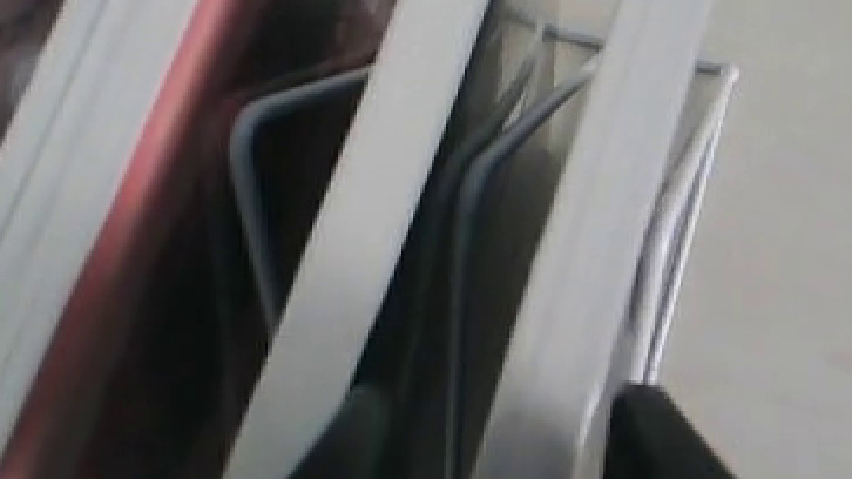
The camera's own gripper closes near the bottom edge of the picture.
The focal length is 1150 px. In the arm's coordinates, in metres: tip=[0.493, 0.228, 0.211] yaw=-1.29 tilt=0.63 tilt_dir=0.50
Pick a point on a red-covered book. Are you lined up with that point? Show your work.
Red-covered book: pixel (212, 116)
Going straight down, the gripper lands at: (509, 470)
Error right in the image ≈ -0.048 m
Error up in the image ≈ 0.048 m
Image right, in the arm's axes = (cos(yaw), sin(yaw)) = (cos(-1.29), sin(-1.29)) = (0.277, -0.961)
Image up, in the arm's axes = (-sin(yaw), cos(yaw)) = (0.961, 0.277)
Move = error right * image right + error up * image up = -0.048 * (0.277, -0.961) + 0.048 * (0.961, 0.277) = (0.033, 0.059) m
Target = tip + move = (0.493, 0.228) + (0.033, 0.059) = (0.526, 0.287) m
Length of the move = sqrt(0.033^2 + 0.059^2) = 0.068 m
Lined up (within 0.02 m)? 0.068 >= 0.02, so no
